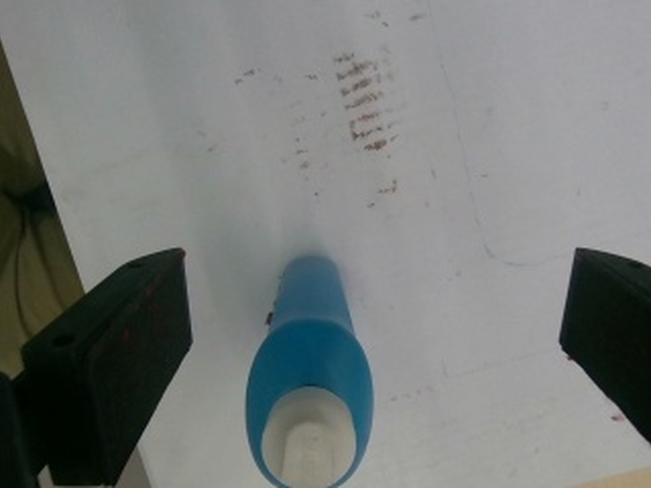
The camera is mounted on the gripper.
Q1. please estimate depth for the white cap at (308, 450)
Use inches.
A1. 5.6 in.

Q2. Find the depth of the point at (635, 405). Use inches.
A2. 3.1 in.

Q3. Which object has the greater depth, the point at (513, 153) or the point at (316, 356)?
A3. The point at (513, 153).

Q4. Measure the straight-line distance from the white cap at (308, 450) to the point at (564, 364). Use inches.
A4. 11.3 in.

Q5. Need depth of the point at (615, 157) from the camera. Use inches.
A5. 13.0 in.

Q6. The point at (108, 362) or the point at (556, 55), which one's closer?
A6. The point at (108, 362).

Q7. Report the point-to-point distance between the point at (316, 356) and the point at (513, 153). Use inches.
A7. 9.5 in.

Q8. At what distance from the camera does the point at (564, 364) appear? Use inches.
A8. 13.8 in.

